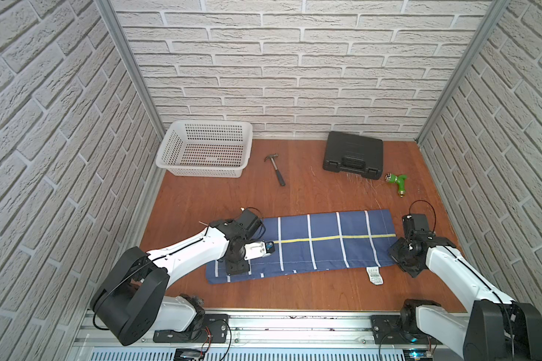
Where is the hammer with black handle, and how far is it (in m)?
(272, 157), 1.150 m
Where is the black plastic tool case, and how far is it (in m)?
(346, 153), 1.114 m
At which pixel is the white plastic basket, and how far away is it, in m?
(196, 147), 1.190 m
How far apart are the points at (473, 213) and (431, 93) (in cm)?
48.6
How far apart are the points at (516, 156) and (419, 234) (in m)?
0.376
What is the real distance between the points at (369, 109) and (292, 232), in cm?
62.0
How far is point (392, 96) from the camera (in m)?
1.096
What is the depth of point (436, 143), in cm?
115.8
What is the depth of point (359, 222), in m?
0.955
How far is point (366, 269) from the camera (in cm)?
86.3
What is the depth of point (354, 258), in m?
0.876
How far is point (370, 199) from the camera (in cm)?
103.6
